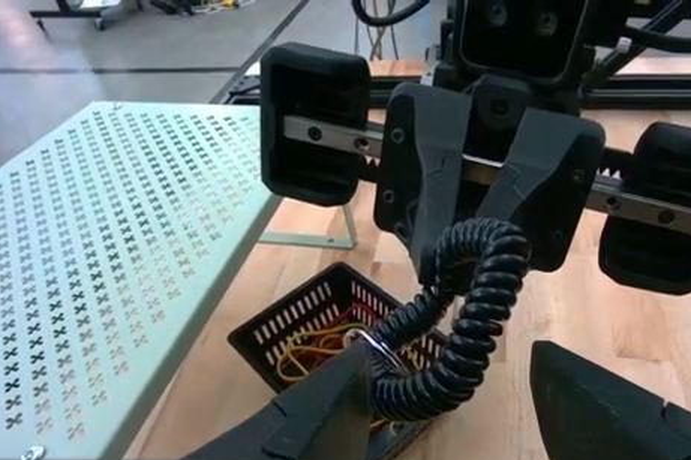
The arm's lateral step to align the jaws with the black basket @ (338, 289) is 0.075 m to the left.
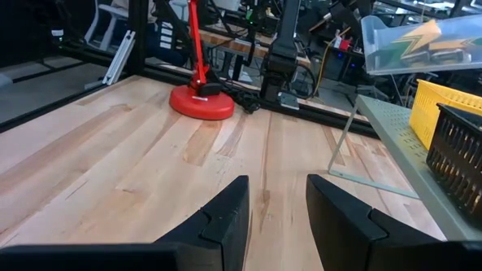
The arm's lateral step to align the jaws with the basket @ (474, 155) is 0.129 m to the right.
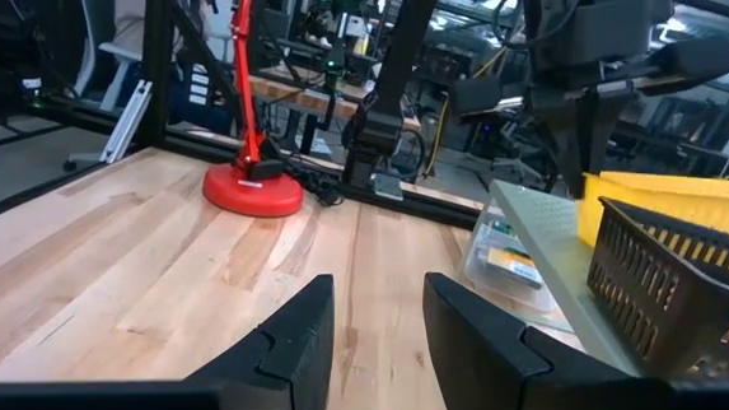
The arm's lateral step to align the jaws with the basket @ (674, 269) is 0.123 m to the right.
